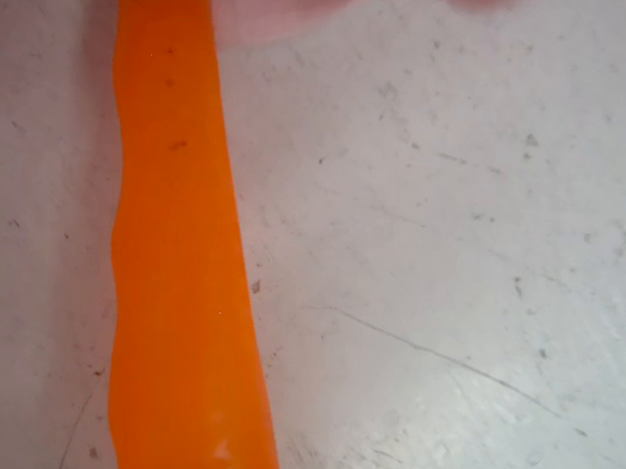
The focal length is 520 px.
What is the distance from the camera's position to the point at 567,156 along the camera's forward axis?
0.12 meters

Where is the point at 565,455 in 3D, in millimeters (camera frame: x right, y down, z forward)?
(52, 45, 123)

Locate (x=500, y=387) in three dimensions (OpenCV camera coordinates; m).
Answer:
(0.038, 0.031, 0.120)

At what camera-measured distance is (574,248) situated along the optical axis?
0.404 ft

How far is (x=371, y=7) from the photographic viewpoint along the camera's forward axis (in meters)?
0.12

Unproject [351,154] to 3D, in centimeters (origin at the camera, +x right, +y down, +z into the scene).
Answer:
(0.7, -1.5, 11.4)

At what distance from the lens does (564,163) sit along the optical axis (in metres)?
0.12

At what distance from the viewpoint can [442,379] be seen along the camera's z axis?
0.386 feet

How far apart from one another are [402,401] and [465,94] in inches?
2.39

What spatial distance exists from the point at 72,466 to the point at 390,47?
0.11 meters

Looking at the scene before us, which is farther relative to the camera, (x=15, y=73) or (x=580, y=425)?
(x=580, y=425)

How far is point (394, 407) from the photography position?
4.56 inches

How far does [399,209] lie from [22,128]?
0.261ft

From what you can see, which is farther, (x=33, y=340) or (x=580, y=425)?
(x=580, y=425)

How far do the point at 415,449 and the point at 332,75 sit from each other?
2.98 inches

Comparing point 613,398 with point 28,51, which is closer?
point 28,51

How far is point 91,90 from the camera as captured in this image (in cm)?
10.4

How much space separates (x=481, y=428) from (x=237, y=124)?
8.0cm

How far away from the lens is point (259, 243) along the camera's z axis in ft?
0.36

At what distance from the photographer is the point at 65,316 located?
4.01 inches

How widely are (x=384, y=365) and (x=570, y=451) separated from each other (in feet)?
0.14
